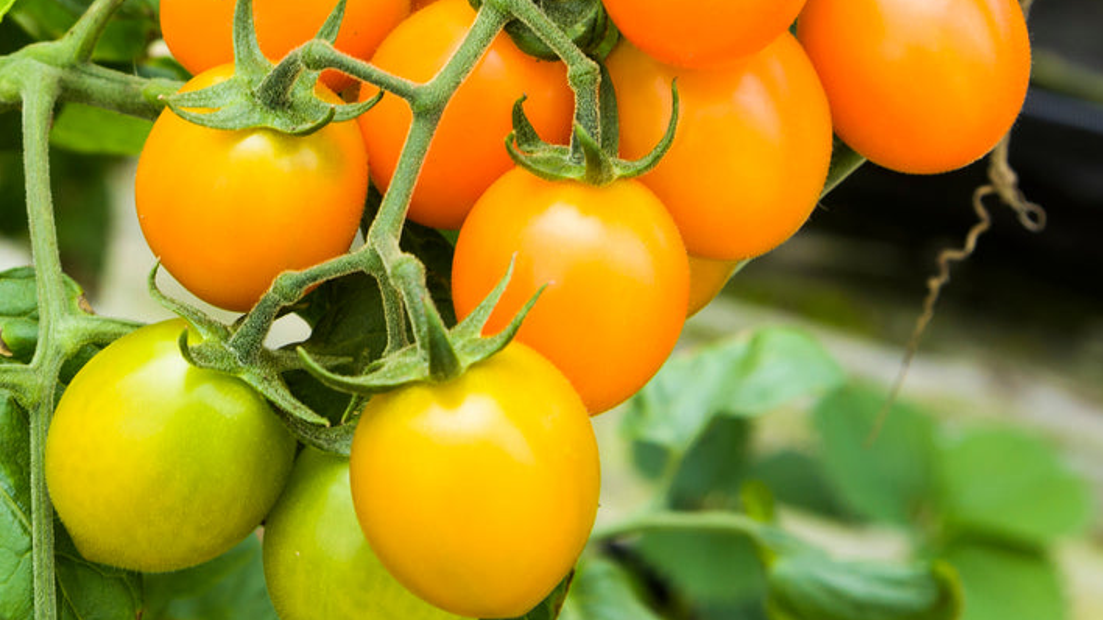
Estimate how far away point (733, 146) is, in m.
0.61
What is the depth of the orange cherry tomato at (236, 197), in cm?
61.2
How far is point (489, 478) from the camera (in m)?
0.59
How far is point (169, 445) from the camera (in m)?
0.61
